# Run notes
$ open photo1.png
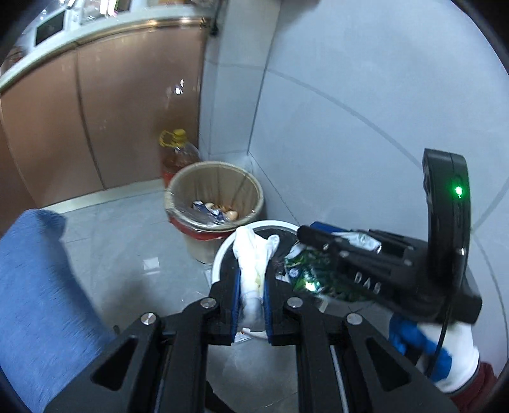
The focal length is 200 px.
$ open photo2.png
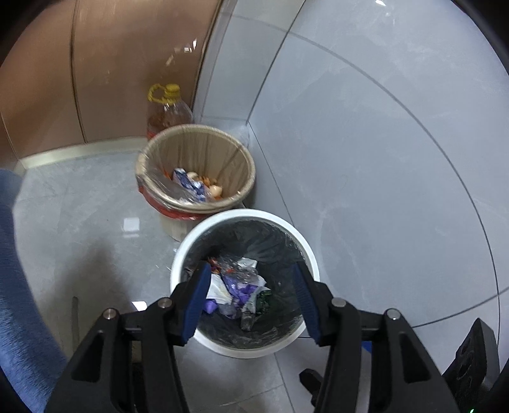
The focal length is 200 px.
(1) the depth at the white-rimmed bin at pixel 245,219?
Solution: 0.330 meters
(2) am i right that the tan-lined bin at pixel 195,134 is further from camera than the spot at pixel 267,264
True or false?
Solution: true
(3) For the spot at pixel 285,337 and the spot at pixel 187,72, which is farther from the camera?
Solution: the spot at pixel 187,72
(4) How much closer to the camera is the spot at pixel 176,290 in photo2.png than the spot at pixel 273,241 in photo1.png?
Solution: 0.045 meters
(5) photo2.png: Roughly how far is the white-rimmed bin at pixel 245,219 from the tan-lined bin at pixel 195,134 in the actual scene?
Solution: 0.315 meters
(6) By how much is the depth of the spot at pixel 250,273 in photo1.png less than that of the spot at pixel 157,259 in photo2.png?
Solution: 0.424 meters
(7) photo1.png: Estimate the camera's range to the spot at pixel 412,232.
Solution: 0.209 meters
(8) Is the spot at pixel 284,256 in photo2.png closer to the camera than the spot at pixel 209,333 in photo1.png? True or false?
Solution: false
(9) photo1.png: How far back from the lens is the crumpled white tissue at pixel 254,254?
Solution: 0.118 meters
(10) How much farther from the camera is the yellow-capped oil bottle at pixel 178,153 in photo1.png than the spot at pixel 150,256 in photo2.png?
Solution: 0.101 meters
